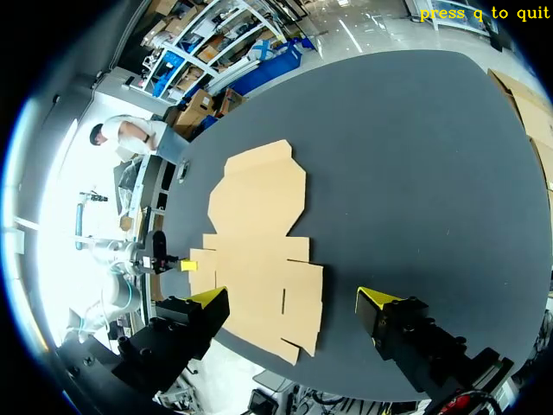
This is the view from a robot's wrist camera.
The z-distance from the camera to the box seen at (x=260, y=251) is 32.4 cm.
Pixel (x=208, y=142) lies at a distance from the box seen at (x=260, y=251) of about 48.2 cm.
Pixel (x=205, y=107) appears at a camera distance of 158.7 cm.
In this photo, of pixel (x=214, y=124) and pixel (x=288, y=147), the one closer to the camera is pixel (x=288, y=147).
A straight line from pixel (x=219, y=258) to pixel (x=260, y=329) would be 18.8 cm long.
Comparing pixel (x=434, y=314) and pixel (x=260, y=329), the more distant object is pixel (x=260, y=329).
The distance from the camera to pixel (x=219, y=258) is 39.0 cm.
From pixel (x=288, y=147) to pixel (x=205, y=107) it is 193.8 cm.
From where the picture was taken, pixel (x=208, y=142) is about 56.6 cm away.
